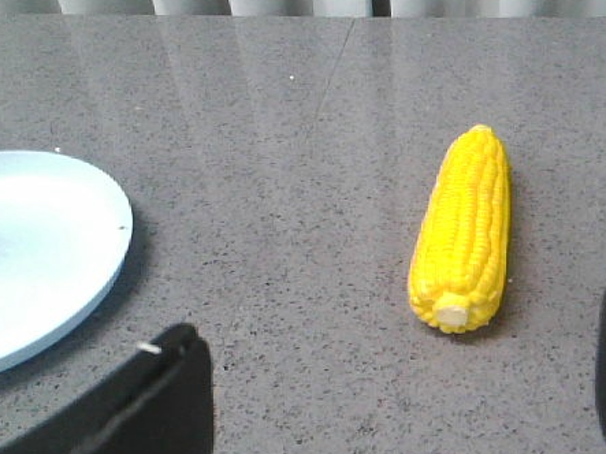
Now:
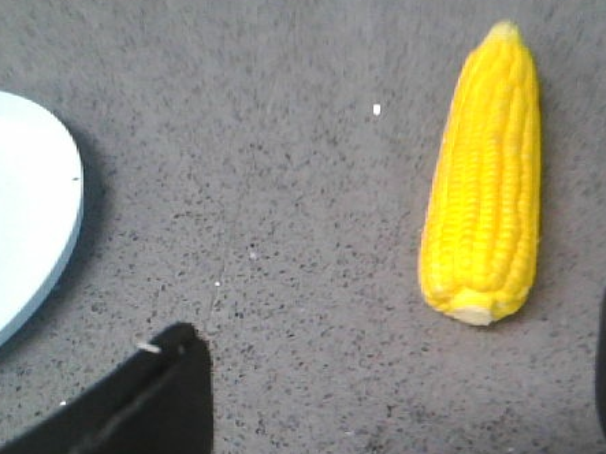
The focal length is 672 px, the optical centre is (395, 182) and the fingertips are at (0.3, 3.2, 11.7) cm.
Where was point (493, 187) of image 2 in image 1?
[469, 218]
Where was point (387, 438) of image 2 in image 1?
[377, 422]
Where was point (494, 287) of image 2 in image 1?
[469, 287]
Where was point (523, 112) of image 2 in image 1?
[494, 175]
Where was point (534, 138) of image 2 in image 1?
[503, 194]
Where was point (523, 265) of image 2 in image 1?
[493, 273]
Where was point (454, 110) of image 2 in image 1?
[439, 178]
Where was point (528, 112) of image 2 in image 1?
[499, 176]
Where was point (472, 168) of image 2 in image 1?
[453, 207]
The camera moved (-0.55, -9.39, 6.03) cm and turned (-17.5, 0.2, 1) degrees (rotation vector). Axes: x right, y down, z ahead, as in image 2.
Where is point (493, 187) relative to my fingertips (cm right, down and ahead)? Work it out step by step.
Same point in image 1: (469, 218)
Lens distortion: small
Corrected for the turn = (469, 218) rotated by (17.5, -0.2, -1) degrees = (468, 8)
Shift in y = 8 − 187 = -179 px
Pixels from centre = 8 − 182 = -174 px
Depth = (focal length × move down − pixels from centre × move ahead) ÷ shift = (672 × (-9.39) − (-174) × 6.03) ÷ (-179) = (-6310.08 − (-1049.22)) ÷ (-179) = -5260.86 ÷ (-179) = 29.4 cm
Right of the camera = (x − centre x) × depth ÷ focal length = (493 − 395) × 29.4 ÷ 672 = 4.3 cm
Down from the camera = (y − centre y) × depth ÷ focal length = (187 − 182) × 29.4 ÷ 672 = 0.2 cm
Offset = (right, down, depth) − fingertips = (4.3, 0.2, 29.4) − (0.3, 3.2, 11.7) = (4.0, -3.0, 17.7) cm
Would closing now pinch that exact spot? no
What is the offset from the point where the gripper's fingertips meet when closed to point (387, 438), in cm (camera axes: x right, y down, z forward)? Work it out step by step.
Same point in image 1: (377, 422)
Lens distortion: small
Corrected for the turn = (377, 422) rotated by (17.5, -0.2, -1) degrees = (378, 208)
Shift in y = 208 − 438 = -230 px
Pixels from centre = 208 − 182 = 26 px
Depth = (focal length × move down − pixels from centre × move ahead) ÷ shift = (672 × (-9.39) − 26 × 6.03) ÷ (-230) = (-6310.08 − 156.78) ÷ (-230) = -6466.86 ÷ (-230) = 28.1 cm
Right of the camera = (x − centre x) × depth ÷ focal length = (387 − 395) × 28.1 ÷ 672 = -0.3 cm
Down from the camera = (y − centre y) × depth ÷ focal length = (438 − 182) × 28.1 ÷ 672 = 10.7 cm
Offset = (right, down, depth) − fingertips = (-0.3, 10.7, 28.1) − (0.3, 3.2, 11.7) = (-0.6, 7.5, 16.4) cm
Would closing now pinch that exact spot? no
